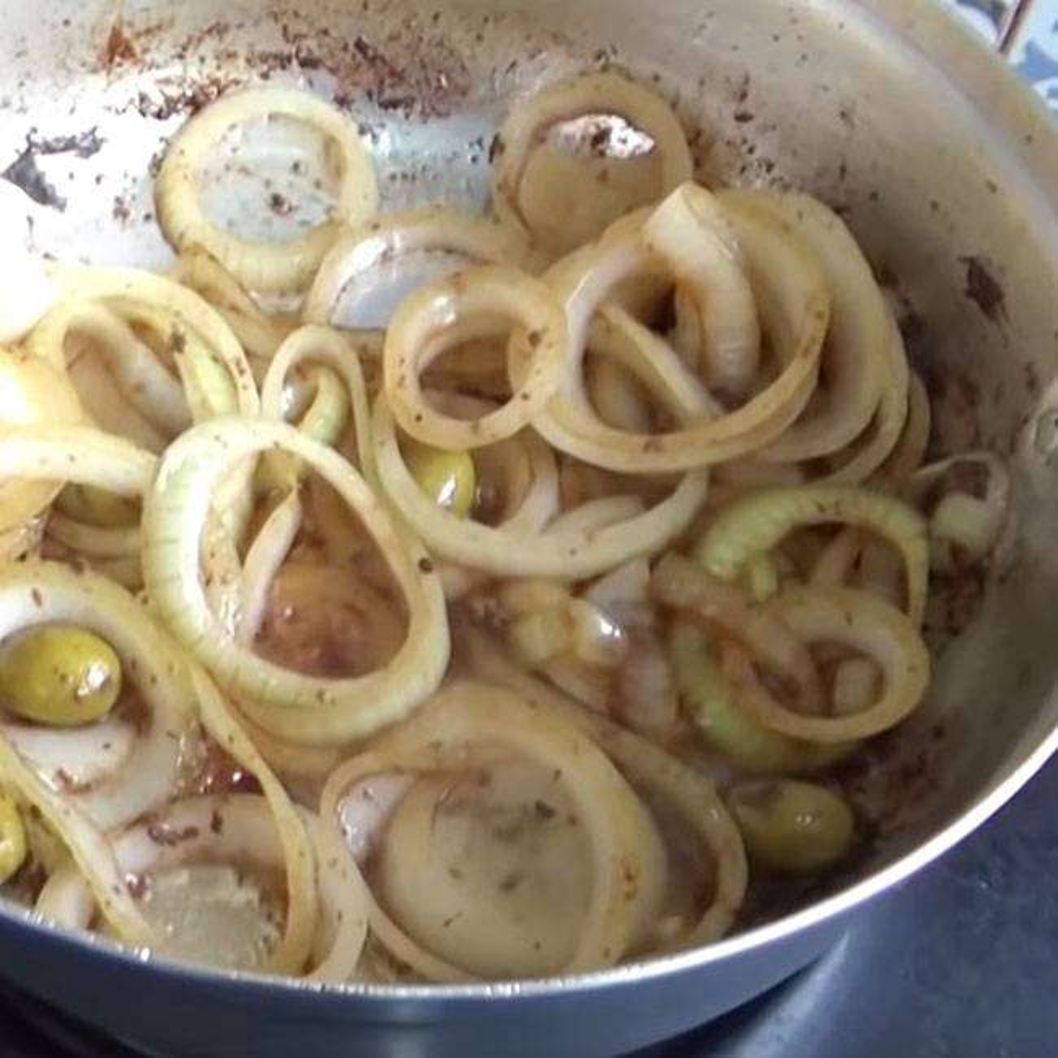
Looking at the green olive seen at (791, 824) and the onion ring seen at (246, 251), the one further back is the onion ring.
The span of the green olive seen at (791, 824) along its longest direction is 2 centimetres.
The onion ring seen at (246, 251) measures 5 centimetres across.
